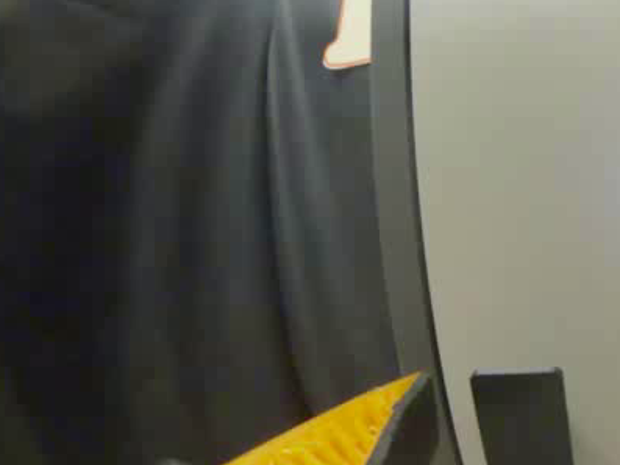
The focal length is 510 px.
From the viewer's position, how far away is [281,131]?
3.493 ft

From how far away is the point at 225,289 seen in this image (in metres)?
1.01

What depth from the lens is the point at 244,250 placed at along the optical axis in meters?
1.05

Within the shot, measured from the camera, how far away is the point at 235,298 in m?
1.02

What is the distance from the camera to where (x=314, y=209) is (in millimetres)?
1000

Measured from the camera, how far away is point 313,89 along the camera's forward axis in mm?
995

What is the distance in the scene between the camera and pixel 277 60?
3.523 ft

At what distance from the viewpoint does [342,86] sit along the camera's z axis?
939 millimetres

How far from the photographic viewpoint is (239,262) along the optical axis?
1.03 m
